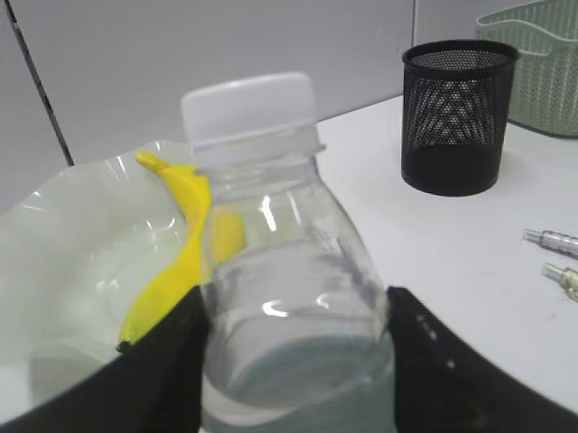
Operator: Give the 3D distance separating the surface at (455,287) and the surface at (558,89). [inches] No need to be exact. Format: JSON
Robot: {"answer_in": 9}
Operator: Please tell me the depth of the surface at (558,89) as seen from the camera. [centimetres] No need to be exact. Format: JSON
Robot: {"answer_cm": 39}
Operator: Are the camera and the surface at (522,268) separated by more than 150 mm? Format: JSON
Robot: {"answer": true}
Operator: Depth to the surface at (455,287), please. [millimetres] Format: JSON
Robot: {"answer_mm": 266}
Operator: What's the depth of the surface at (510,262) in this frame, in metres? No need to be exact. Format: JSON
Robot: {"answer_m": 0.28}
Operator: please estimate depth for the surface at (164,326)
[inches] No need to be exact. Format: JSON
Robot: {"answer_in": 4}
